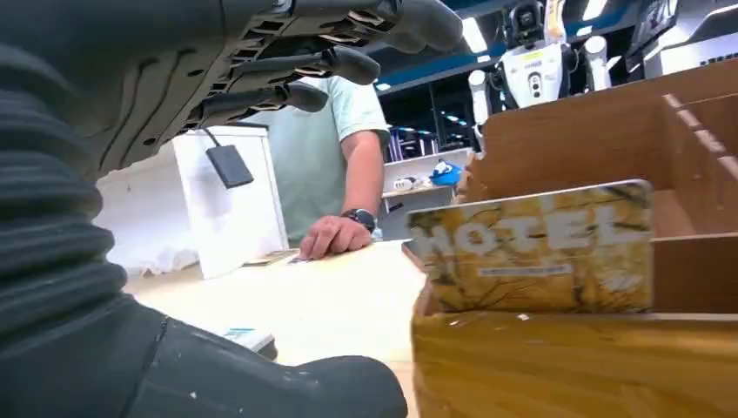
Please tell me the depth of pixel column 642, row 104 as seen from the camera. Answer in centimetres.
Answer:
~22.5cm
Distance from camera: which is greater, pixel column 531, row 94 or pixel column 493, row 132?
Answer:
Pixel column 531, row 94
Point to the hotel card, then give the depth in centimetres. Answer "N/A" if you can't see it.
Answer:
column 533, row 247, 9.2cm
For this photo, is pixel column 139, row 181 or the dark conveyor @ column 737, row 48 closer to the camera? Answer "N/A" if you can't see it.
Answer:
N/A
